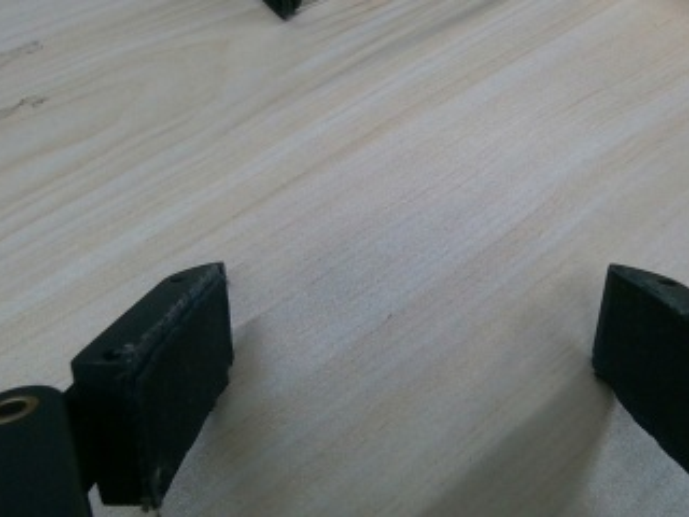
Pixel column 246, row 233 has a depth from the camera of 121 mm.
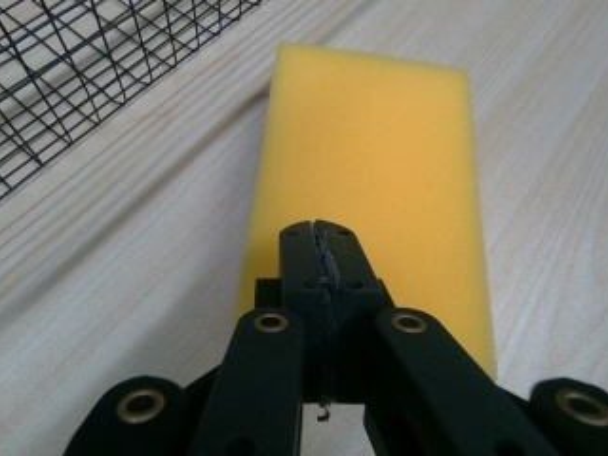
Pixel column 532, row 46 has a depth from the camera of 207 mm.
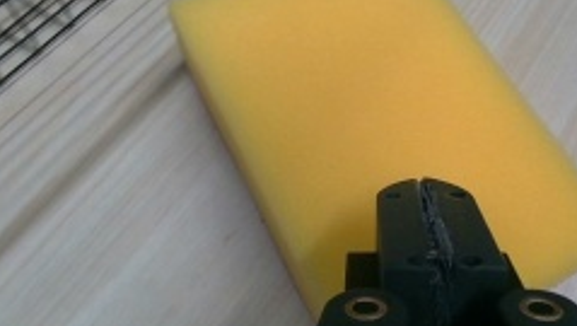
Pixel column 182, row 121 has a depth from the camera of 160 mm.
